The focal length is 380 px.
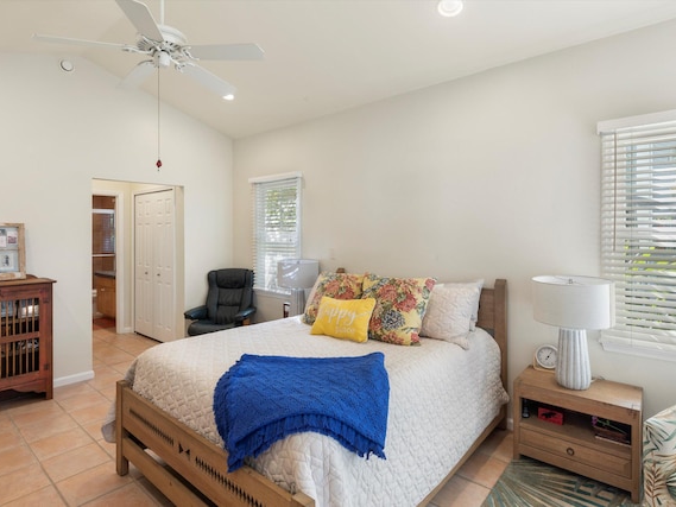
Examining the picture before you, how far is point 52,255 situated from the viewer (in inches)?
142

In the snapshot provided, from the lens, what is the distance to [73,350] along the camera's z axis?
376cm

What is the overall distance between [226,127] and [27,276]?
2597 mm

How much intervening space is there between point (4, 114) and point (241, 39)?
2226mm

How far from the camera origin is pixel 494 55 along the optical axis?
8.95ft

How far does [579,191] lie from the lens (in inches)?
99.3

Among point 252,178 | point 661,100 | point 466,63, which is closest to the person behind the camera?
point 661,100

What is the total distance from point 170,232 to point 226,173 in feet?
3.39

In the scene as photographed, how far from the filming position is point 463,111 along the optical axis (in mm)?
3019

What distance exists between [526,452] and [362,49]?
9.74 ft

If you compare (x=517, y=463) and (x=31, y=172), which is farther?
(x=31, y=172)

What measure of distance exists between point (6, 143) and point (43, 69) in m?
0.77

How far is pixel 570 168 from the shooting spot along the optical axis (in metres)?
2.55

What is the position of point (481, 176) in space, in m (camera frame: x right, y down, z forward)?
(1.09, -0.59, 2.93)

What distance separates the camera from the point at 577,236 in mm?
2529

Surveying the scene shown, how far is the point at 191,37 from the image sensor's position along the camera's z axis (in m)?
3.02

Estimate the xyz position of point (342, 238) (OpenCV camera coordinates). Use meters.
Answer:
(0.05, -0.15, 3.82)

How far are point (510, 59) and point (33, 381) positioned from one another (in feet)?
15.2

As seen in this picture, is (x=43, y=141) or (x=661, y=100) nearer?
(x=661, y=100)

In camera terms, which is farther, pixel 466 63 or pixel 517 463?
pixel 466 63

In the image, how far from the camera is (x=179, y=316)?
4748 millimetres

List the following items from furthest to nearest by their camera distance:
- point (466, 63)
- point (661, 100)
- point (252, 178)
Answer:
point (252, 178)
point (466, 63)
point (661, 100)

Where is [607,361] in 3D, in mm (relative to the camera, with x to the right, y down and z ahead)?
(1720, 690, 2466)
